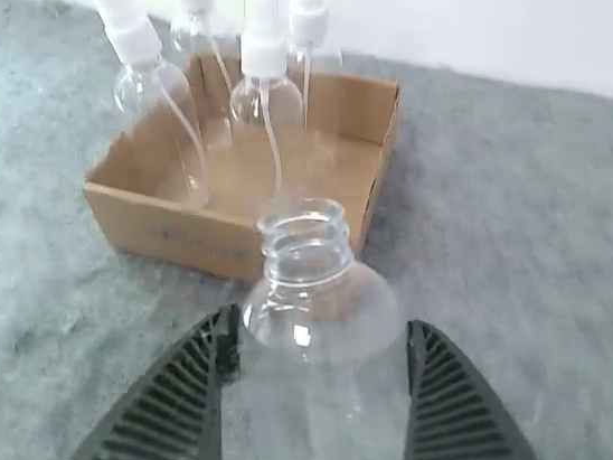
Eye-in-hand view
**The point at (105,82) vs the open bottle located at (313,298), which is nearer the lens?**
The open bottle located at (313,298)

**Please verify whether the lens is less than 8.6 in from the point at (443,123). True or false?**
False

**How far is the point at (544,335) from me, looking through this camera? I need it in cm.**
26.7 cm

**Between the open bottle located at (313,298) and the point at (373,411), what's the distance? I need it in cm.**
3.3 cm

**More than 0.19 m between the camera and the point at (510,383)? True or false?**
True

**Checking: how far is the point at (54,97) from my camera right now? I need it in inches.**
17.0 in

